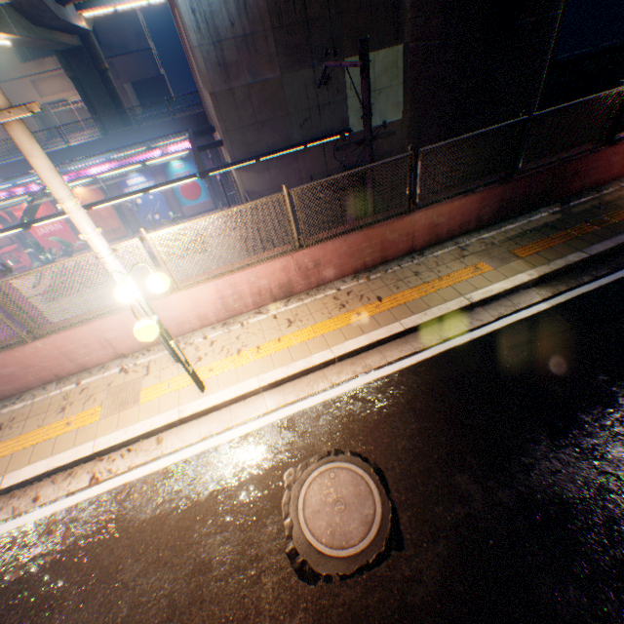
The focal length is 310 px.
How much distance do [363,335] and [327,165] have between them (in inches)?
537

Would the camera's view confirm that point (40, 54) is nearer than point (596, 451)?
No

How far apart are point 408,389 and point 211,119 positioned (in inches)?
819

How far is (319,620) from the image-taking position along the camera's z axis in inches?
126

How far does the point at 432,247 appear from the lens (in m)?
7.29

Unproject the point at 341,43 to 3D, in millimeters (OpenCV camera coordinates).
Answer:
(1300, -11744, 13641)

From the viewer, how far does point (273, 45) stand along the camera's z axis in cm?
1292

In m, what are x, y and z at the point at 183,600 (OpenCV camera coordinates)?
(-1.45, 3.25, 3.52)

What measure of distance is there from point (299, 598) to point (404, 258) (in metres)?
6.16

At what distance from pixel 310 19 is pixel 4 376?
52.5 feet

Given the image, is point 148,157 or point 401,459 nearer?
point 401,459

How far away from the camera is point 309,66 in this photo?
13758mm

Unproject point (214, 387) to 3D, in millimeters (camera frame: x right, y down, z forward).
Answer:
(-1699, 1310, 5410)

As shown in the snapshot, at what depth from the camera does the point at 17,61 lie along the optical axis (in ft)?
106

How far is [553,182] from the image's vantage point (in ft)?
24.2

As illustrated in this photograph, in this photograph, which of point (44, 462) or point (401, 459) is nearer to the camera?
point (401, 459)

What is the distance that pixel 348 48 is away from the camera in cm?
1383

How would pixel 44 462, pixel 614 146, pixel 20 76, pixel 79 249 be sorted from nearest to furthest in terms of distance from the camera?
pixel 44 462, pixel 614 146, pixel 79 249, pixel 20 76

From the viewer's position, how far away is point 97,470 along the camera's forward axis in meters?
4.86

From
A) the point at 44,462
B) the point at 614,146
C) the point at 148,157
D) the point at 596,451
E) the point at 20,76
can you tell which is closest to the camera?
the point at 596,451

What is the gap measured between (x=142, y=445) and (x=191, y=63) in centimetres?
2137

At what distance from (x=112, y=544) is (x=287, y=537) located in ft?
7.65

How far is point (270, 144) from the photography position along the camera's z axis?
49.5ft
